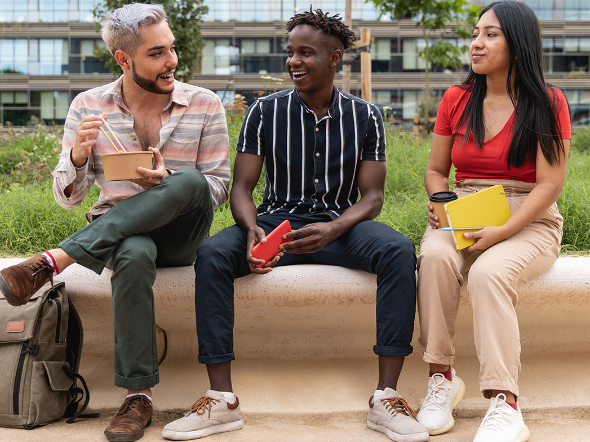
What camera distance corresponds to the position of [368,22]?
3122 centimetres

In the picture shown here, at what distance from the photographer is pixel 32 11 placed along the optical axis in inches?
1316

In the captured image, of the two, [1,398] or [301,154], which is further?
[301,154]

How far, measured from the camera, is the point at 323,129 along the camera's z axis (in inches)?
106

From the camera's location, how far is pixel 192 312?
2632mm

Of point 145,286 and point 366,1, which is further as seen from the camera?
point 366,1

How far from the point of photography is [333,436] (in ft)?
7.33

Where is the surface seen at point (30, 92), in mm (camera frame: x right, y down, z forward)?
(-14886, -7236, 32540)

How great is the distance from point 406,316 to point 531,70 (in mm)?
1185

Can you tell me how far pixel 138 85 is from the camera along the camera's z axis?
261 centimetres

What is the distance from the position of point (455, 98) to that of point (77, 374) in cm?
202

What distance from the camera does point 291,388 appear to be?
8.76 ft

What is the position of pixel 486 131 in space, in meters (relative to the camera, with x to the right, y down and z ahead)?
(0.83, -0.39, 2.53)

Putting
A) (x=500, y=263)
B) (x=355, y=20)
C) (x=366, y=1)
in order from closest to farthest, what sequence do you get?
(x=500, y=263), (x=366, y=1), (x=355, y=20)

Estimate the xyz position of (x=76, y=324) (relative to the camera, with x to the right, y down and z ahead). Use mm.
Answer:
(-926, 438, 2455)

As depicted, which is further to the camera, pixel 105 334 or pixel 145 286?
pixel 105 334

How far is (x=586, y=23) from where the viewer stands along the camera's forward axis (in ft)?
106

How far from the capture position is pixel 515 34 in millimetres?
2453

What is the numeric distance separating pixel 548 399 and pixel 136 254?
1885mm

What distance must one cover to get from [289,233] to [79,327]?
980 millimetres

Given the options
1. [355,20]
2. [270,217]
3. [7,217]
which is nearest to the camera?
[270,217]

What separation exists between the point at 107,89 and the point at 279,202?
0.94 meters

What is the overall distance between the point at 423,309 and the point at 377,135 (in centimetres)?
85
